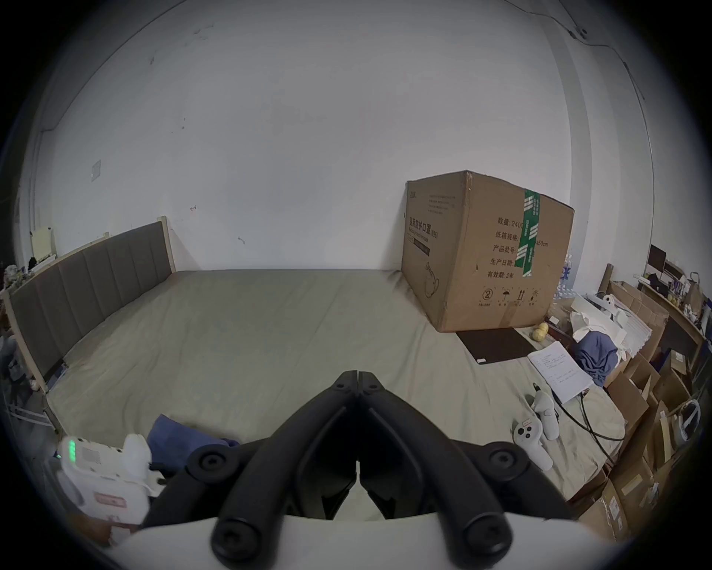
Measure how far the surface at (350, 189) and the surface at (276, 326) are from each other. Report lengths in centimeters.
77.6 cm
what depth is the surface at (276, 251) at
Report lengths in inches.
44.7 in
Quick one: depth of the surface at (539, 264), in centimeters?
55.3 cm
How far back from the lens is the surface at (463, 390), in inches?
16.5 in
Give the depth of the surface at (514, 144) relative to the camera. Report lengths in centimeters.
88.3 cm
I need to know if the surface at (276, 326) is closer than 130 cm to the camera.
yep
